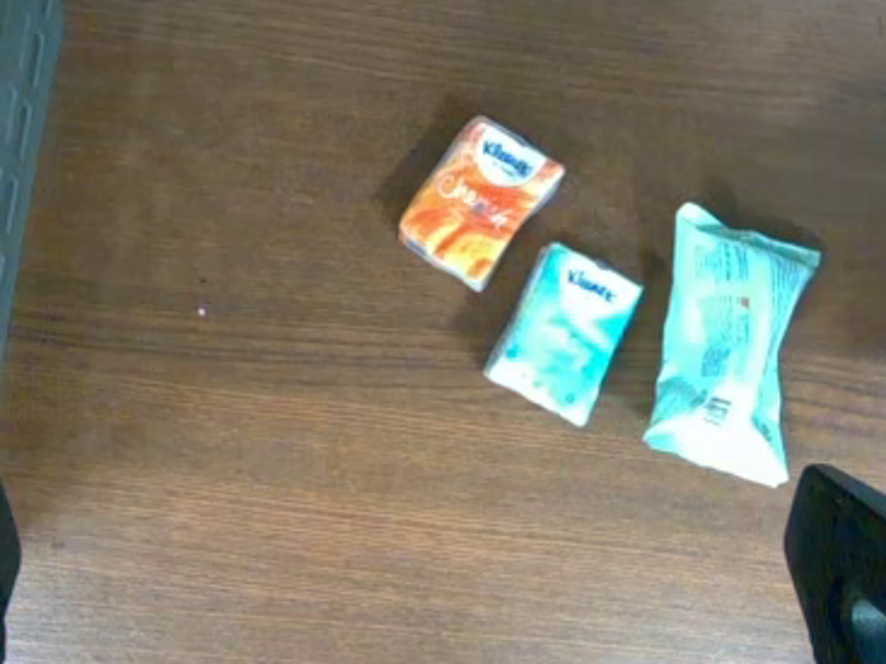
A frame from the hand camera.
- What is the depth gap between the gripper fingertips and the small orange box near column 488, row 189, along the approach direction only? (Unit: mm) Format: JSON
- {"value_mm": 295}
- teleop check: sideways distance from claw to the small orange box near column 488, row 189? (Unit: mm) Format: JSON Positive means right.
- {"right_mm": 40}
